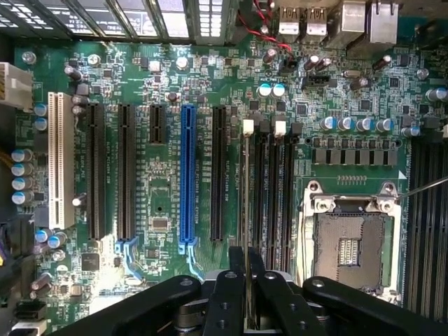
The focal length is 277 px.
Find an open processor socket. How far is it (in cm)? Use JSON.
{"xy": [347, 245], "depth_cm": 19.7}
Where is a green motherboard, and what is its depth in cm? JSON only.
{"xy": [162, 203], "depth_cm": 19.0}
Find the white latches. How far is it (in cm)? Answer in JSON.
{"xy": [246, 126], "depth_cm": 17.3}
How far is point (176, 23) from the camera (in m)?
0.161
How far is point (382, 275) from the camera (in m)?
0.200
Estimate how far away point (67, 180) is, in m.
0.175
